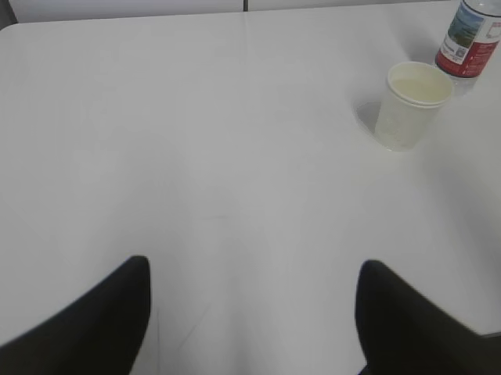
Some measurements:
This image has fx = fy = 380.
Query: Jaw opening for the cup at (419, 89)? Reply in plain English.
Result: A gripper closing on the cup at (419, 89) needs an opening of about 5.9 centimetres.
Query: Determine the distance from the bottle at (473, 34) to the cup at (419, 89). Reply in plain English.
Result: A string stretched from the bottle at (473, 34) to the cup at (419, 89) would measure 10.4 centimetres.
